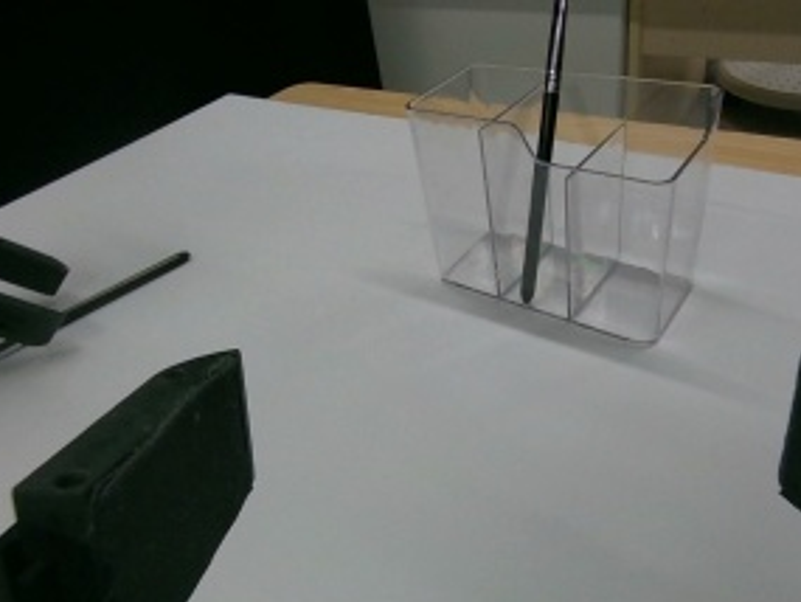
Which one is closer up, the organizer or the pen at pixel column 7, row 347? organizer
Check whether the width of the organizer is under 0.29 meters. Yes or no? Yes.
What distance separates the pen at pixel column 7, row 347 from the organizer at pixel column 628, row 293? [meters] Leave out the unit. 0.347
